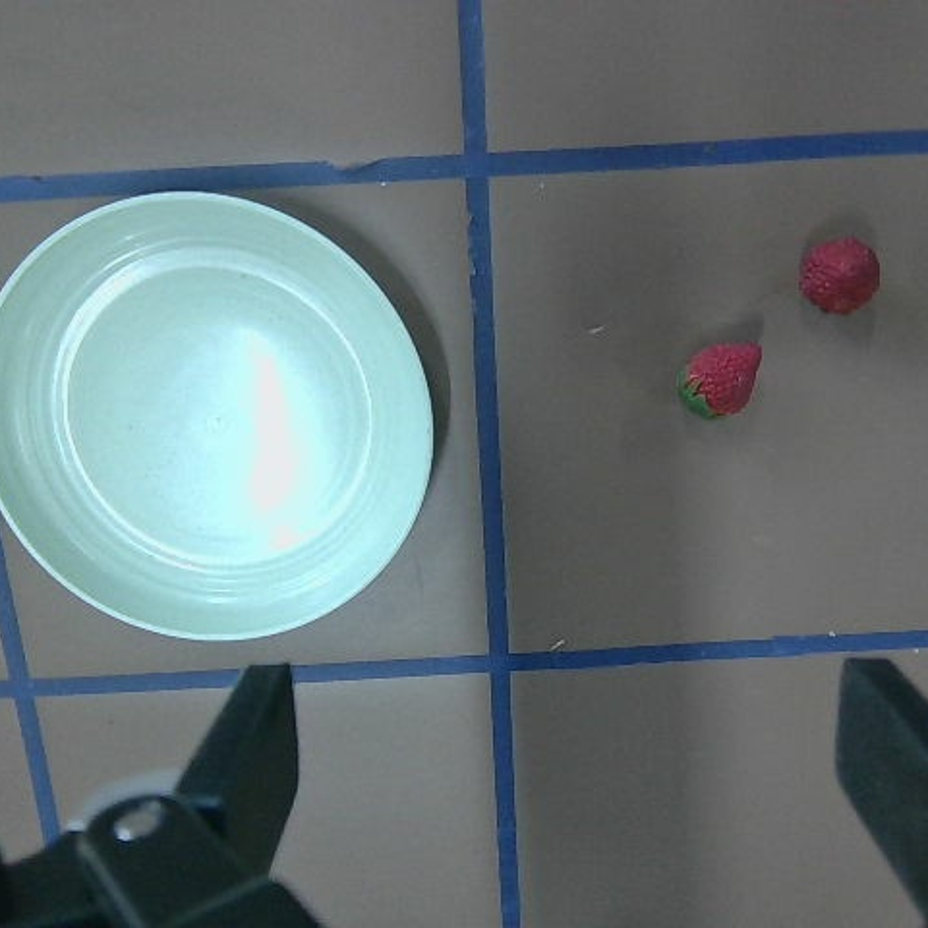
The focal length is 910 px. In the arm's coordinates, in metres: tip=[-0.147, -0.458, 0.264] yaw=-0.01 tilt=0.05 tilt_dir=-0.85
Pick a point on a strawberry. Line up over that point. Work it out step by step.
Strawberry: at (720, 377)
Going straight down, the gripper lands at: (517, 402)
Gap right in the picture ~ 0.088 m
Gap up in the picture ~ 0.014 m
Picture right, in the arm's axes = (cos(yaw), sin(yaw)) = (cos(-0.01), sin(-0.01)) = (1.000, -0.010)
Picture up, in the arm's axes = (-sin(yaw), cos(yaw)) = (0.010, 1.000)
Move = gap right * picture right + gap up * picture up = 0.088 * (1.000, -0.010) + 0.014 * (0.010, 1.000) = (0.088, 0.013) m
New position = tip + move = (-0.147, -0.458) + (0.088, 0.013) = (-0.059, -0.445) m
Length of the move = sqrt(0.088**2 + 0.013**2) = 0.089 m
Lined up to begin with (within 0.02 m)? 0.089 >= 0.02, so no
